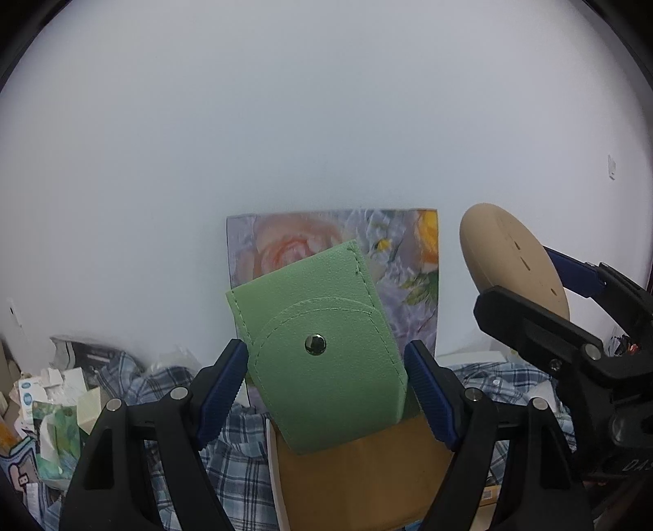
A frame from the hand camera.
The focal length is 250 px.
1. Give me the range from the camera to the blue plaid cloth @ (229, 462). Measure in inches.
10 in.
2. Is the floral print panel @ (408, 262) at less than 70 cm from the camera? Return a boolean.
True
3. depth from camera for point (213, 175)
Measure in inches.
12 in.
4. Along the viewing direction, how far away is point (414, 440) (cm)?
28 cm.
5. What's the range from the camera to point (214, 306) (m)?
0.37 m.
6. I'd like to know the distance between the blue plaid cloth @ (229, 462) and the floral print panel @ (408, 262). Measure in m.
0.38 m.
